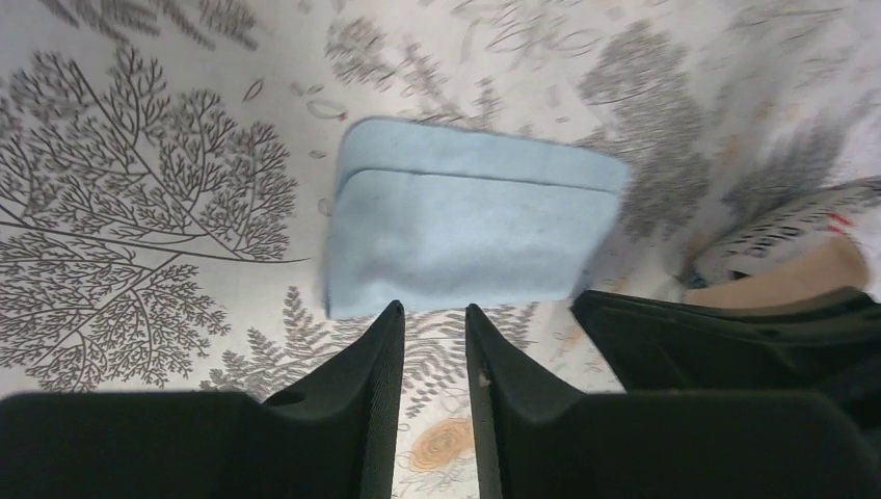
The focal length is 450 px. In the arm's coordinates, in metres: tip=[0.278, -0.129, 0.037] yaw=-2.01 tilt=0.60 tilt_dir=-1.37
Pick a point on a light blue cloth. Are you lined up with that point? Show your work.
Light blue cloth: pixel (475, 213)
Going straight down, the gripper lands at: (397, 265)
Error right in the image ≈ 0.035 m
Error up in the image ≈ 0.014 m
Image right, in the arm's axes = (cos(yaw), sin(yaw)) = (cos(-2.01), sin(-2.01)) = (-0.425, -0.905)
Image up, in the arm's axes = (-sin(yaw), cos(yaw)) = (0.905, -0.425)
Move = error right · image right + error up · image up = 0.035 · (-0.425, -0.905) + 0.014 · (0.905, -0.425) = (-0.002, -0.038) m
Goal = tip + move = (0.278, -0.129) + (-0.002, -0.038) = (0.276, -0.167) m
Distance to move = √((-0.002)² + (-0.038)²) = 0.038 m
Lined up (within 0.02 m)? 0.038 ≥ 0.02, so no
